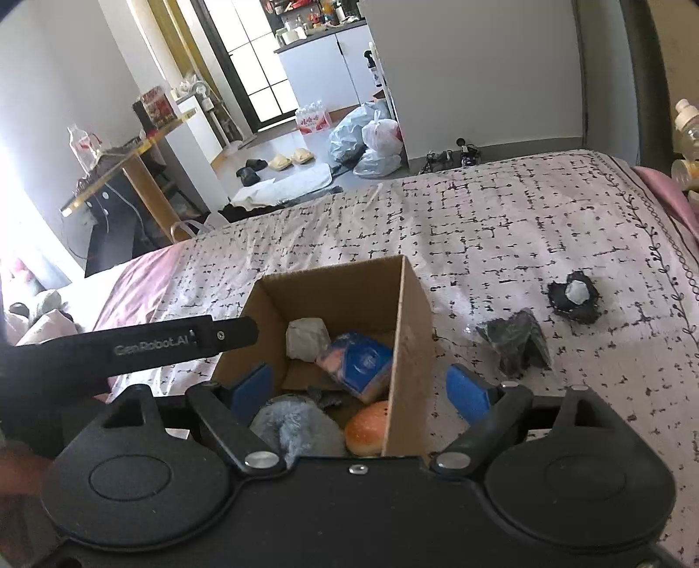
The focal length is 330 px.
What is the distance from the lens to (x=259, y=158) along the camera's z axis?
7.700ft

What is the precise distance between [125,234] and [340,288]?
1287 millimetres

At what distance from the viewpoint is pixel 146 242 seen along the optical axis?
1.209 metres

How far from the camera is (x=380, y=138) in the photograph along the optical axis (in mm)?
1395

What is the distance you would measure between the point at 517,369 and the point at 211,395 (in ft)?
0.804

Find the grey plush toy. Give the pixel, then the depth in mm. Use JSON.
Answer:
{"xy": [292, 430], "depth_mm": 209}

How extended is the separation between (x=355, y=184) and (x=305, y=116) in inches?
45.18

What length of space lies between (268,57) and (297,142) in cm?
110.3

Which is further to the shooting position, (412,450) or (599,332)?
(599,332)

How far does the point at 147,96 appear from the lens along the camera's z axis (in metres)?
0.748

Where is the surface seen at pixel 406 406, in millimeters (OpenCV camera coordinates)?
(29, 73, 190)

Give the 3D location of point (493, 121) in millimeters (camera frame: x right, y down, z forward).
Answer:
(612, -759, 1247)

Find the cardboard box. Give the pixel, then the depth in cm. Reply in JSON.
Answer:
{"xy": [406, 332], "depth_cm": 21.7}

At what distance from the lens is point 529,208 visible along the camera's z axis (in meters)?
0.396

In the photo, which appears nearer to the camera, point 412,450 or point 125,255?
point 412,450

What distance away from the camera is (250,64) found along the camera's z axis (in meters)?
2.445

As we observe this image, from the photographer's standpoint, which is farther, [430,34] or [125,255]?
[125,255]

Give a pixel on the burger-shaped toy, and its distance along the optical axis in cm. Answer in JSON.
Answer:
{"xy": [367, 427], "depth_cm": 22.2}

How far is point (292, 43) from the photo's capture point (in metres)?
1.920

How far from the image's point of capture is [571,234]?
343 millimetres
